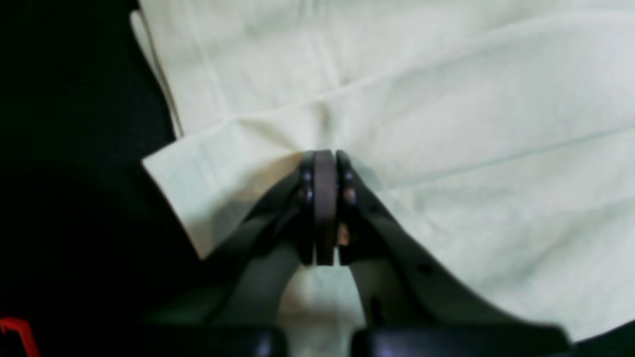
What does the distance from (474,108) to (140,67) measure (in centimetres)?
15.0

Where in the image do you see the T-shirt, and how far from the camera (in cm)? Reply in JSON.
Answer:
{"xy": [446, 124], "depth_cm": 11.7}

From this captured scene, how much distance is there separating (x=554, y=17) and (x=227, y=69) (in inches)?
5.42

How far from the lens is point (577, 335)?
0.126 metres

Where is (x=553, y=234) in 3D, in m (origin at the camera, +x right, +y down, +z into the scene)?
(0.105, 0.024, 0.121)

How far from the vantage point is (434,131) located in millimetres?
118

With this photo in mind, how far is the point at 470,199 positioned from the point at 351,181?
0.064 m

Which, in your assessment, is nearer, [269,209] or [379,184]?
[269,209]

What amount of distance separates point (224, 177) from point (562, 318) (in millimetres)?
173

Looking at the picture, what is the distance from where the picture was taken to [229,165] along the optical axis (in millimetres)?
124

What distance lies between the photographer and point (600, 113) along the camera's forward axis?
0.360 feet

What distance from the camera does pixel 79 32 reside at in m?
0.125

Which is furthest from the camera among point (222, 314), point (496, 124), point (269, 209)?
point (496, 124)

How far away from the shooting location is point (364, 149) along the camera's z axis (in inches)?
4.76

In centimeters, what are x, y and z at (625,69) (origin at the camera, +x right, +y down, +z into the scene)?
(12.3, -4.5, 10.6)

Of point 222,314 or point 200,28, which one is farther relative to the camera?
point 200,28

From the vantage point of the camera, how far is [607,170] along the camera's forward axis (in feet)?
0.369

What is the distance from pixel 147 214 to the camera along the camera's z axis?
133 millimetres
